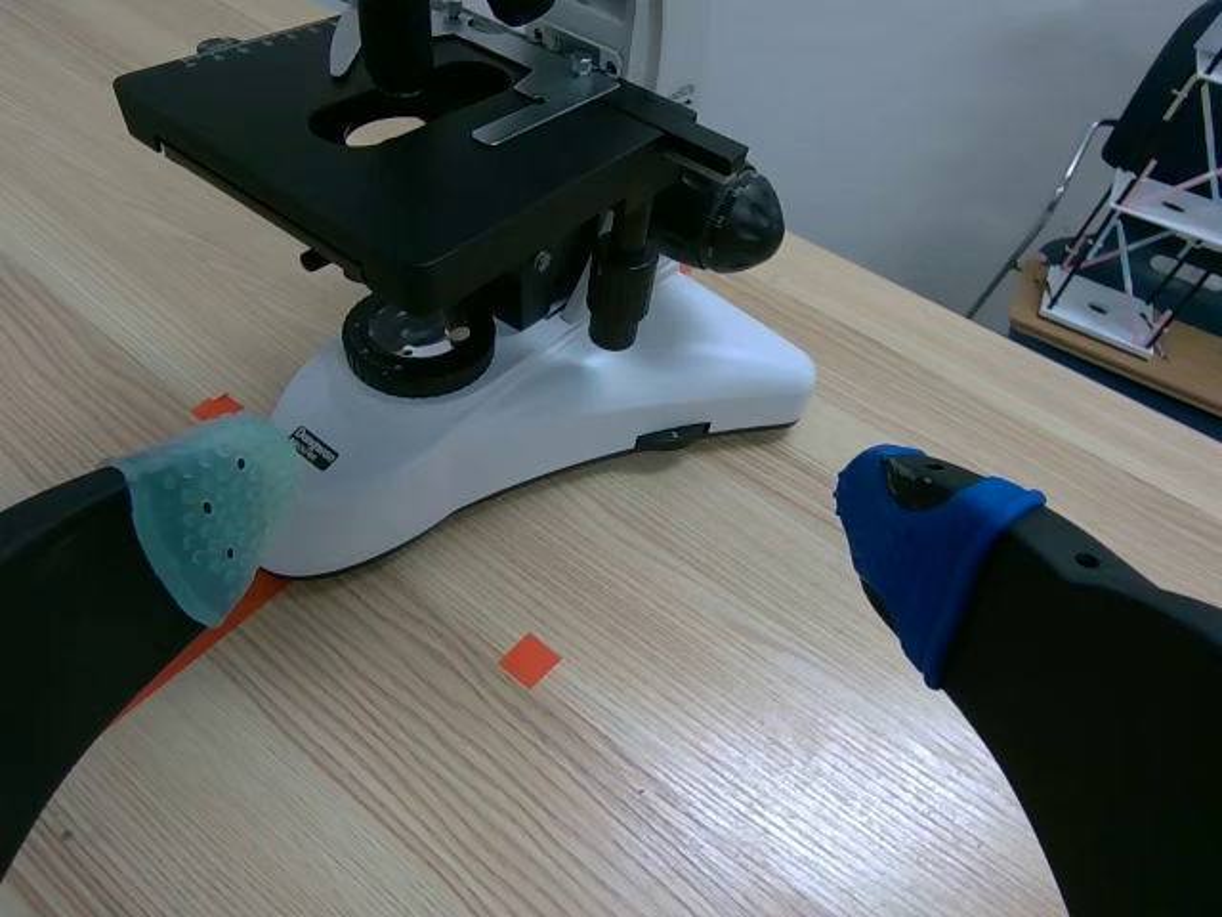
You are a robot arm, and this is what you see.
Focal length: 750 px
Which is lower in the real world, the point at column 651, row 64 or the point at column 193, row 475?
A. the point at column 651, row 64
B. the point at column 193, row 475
A.
